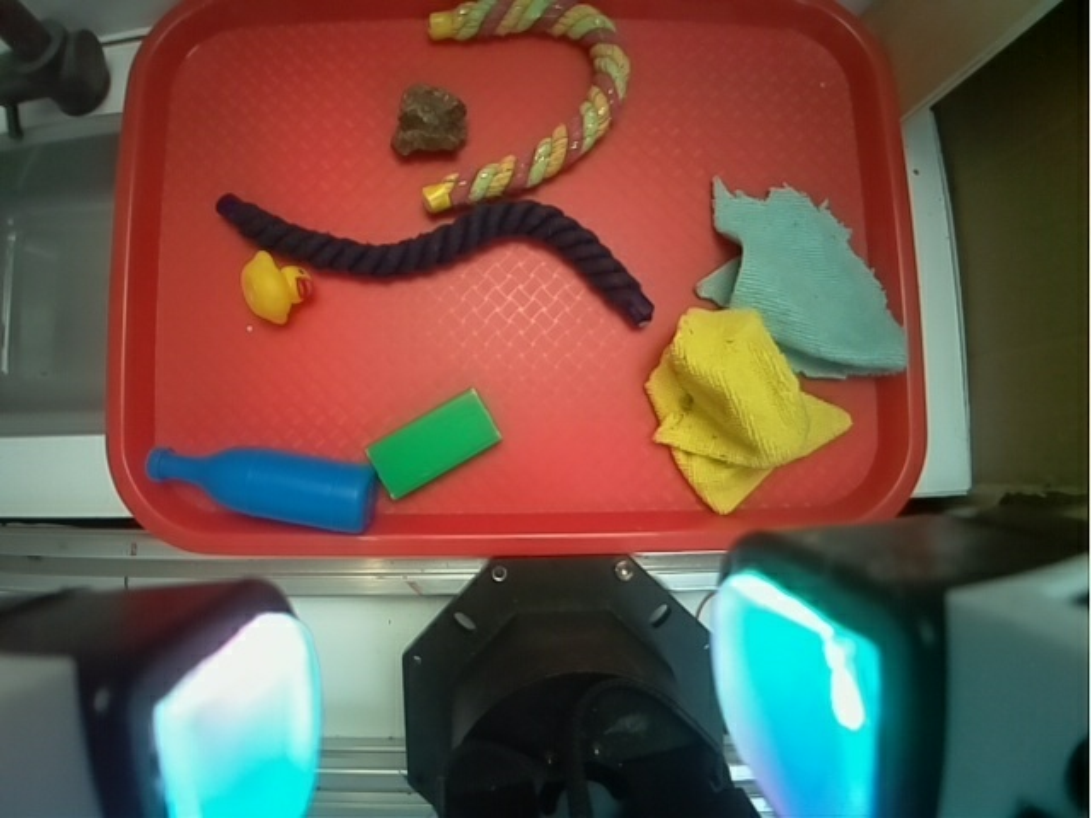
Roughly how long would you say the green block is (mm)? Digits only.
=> 62
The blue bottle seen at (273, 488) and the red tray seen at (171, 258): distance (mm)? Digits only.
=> 136
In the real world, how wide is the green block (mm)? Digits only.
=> 28
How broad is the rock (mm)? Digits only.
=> 36
